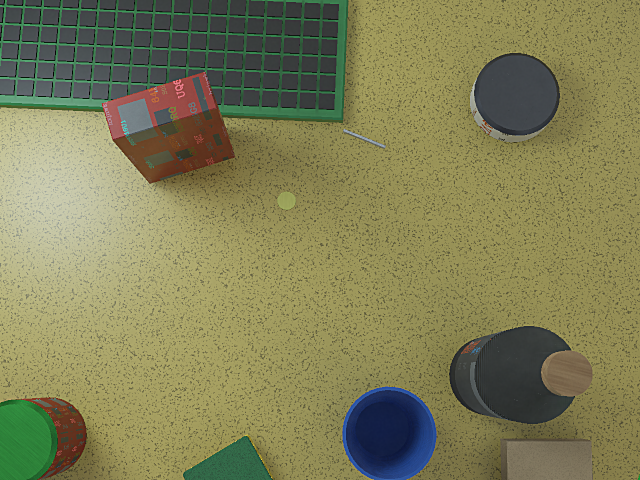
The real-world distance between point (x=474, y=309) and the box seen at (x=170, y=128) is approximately thirty-five centimetres.
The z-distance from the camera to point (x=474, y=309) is ninety-two centimetres.
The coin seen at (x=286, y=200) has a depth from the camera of ninety-three centimetres.
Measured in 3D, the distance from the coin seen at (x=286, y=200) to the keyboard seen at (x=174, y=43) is twenty centimetres.
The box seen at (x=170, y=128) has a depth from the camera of seventy-nine centimetres.
